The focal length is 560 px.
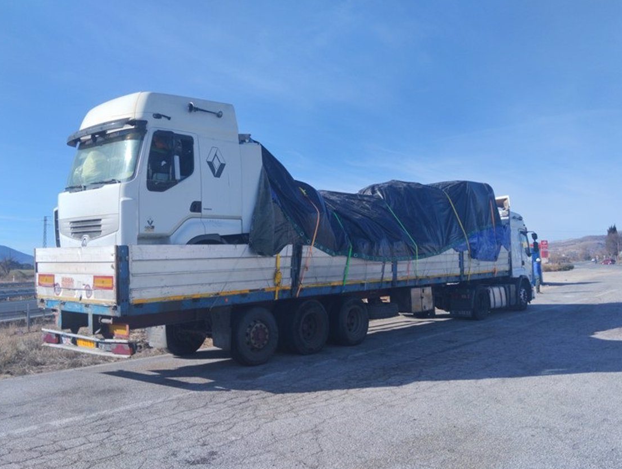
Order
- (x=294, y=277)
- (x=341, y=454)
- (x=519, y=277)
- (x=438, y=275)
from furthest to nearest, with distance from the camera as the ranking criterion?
(x=519, y=277) → (x=438, y=275) → (x=294, y=277) → (x=341, y=454)

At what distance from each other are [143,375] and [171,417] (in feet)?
8.62

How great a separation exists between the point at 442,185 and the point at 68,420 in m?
11.7

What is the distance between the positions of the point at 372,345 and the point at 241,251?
158 inches

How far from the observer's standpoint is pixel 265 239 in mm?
9099

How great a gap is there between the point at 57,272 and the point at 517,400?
6611 millimetres

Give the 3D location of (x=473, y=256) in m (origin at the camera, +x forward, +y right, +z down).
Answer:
(15.61, 4.51, 0.61)

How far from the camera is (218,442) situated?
550cm

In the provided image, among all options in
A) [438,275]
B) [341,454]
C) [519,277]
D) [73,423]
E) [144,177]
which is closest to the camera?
[341,454]

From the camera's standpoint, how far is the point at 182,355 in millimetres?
10373

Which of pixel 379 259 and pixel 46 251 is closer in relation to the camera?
pixel 46 251

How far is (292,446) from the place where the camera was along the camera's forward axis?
5.35 meters

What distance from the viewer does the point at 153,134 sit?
8284 mm

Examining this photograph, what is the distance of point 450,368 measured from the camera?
883 centimetres

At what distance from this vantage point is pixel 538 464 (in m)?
4.86

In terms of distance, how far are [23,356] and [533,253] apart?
56.1ft

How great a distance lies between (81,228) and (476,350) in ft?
23.6

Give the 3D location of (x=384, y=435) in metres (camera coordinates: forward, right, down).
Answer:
(5.63, 0.74, 2.01)

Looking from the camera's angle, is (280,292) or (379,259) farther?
(379,259)

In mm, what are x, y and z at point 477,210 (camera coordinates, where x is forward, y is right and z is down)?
(16015, 4723, -689)

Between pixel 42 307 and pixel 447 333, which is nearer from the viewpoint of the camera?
pixel 42 307

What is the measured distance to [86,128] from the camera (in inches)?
350

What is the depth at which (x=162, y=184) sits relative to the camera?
325 inches
